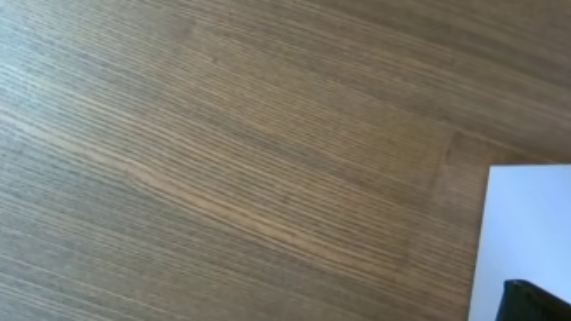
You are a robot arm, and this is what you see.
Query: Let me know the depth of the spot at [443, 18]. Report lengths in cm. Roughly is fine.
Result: It's 34 cm away.
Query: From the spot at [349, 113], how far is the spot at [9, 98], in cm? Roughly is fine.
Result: Somewhere around 19 cm.
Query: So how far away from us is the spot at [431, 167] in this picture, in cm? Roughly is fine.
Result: Close to 34 cm.
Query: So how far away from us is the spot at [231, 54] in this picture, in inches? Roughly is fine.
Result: Its depth is about 13 in.
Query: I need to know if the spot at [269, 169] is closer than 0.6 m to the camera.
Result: Yes
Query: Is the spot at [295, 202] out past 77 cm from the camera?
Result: No
